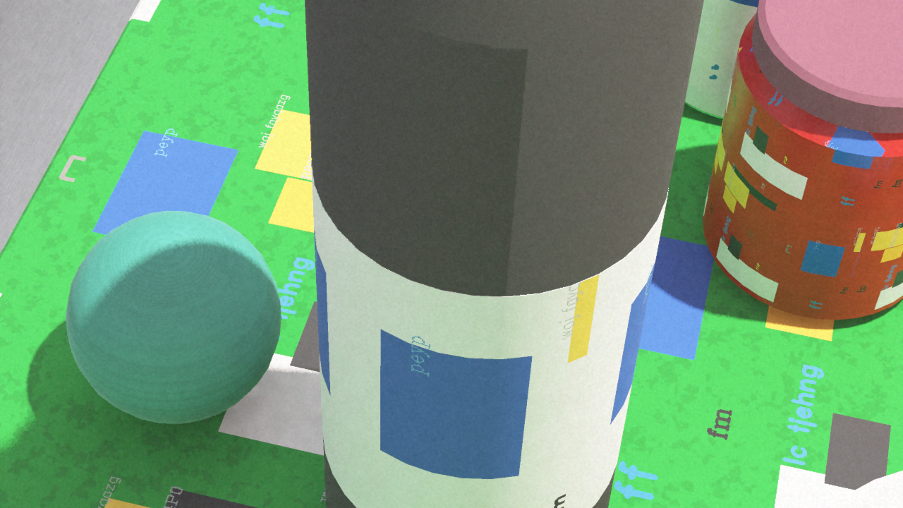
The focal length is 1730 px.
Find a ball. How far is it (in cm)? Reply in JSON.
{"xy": [173, 317], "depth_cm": 51.1}
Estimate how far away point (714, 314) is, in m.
0.595
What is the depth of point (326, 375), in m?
0.467
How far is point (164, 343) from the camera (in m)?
0.511
